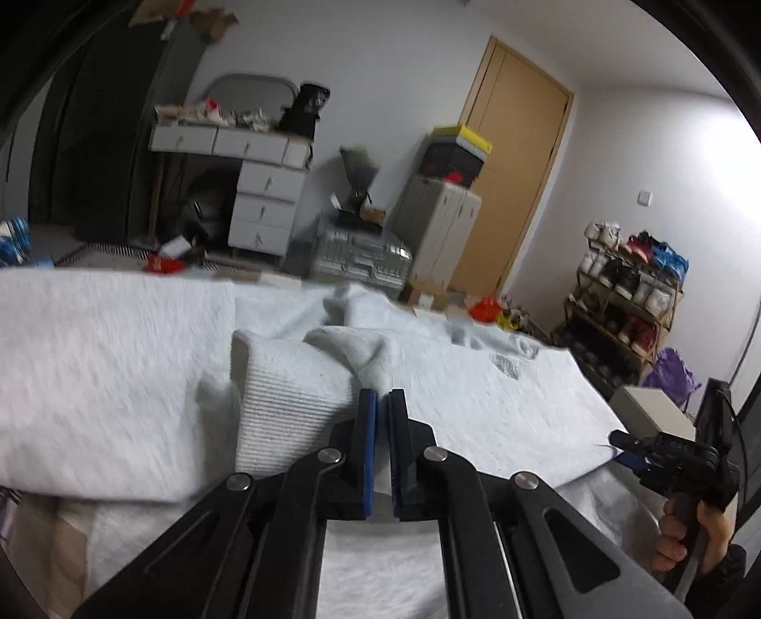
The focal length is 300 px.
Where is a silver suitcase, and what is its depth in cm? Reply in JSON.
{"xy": [342, 254], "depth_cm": 105.3}
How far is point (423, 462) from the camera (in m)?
0.073
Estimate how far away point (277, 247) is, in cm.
114.0
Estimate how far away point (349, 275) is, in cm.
109.0
